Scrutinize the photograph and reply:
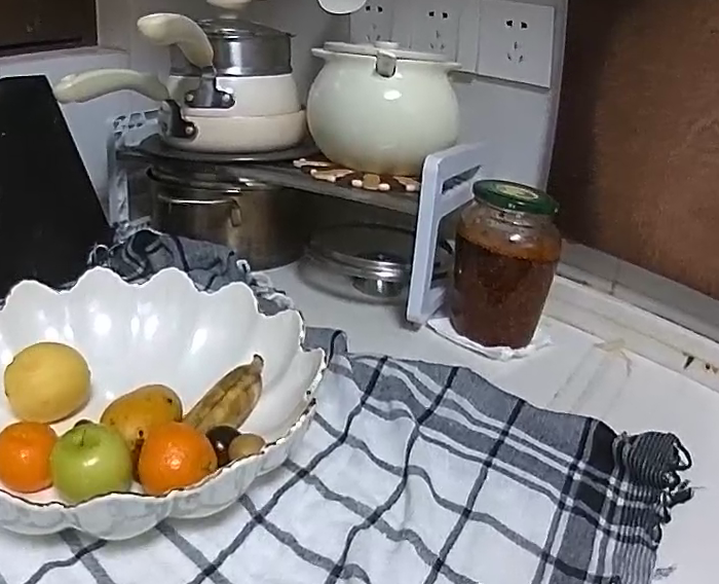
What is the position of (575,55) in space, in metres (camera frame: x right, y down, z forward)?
(0.232, -0.246, 0.598)

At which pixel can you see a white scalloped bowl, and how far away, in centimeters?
(125, 313), 49.2 centimeters

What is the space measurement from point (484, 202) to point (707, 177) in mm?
237

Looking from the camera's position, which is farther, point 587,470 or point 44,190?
point 44,190

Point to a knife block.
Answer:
(23, 189)

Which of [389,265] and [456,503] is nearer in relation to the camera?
[456,503]

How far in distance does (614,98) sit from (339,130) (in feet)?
0.935

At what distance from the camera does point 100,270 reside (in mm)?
496

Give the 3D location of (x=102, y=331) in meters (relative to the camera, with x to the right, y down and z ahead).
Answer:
(-0.206, 0.029, 0.481)

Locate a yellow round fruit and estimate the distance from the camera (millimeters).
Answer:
(47,379), 378 millimeters

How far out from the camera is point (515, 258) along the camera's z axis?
56.7 centimetres

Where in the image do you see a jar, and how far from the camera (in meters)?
(505, 266), 0.572 meters

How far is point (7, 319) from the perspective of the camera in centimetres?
44.3

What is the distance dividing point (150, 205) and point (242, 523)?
48.7 centimetres

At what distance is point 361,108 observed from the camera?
60.8 cm

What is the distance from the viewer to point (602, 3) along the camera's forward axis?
564 millimetres

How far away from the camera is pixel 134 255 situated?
0.648m

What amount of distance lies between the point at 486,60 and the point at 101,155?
18.15 inches

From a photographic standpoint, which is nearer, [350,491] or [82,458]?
[82,458]

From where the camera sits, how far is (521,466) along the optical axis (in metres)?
0.435

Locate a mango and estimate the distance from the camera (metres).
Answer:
[141,412], 0.367 metres

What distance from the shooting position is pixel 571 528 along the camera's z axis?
38.0 cm

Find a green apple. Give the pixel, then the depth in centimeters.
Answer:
[91,460], 31.4 centimeters
